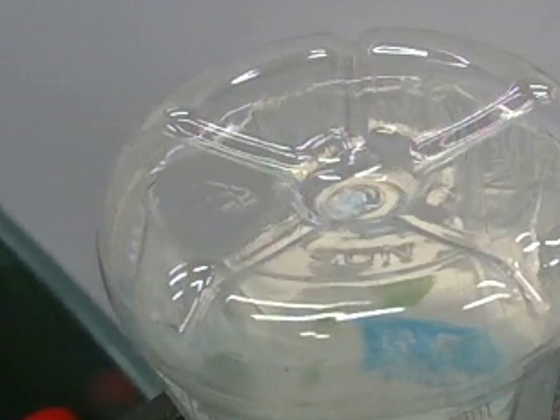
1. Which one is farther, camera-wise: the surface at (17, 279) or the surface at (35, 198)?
The surface at (35, 198).
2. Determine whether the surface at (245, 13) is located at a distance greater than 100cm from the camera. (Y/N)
N.
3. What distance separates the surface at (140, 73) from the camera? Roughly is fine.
55cm.
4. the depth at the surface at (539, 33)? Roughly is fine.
58cm.
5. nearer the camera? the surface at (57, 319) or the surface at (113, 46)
The surface at (57, 319).
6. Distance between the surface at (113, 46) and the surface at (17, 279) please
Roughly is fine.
19cm.
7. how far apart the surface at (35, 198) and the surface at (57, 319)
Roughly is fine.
23cm.
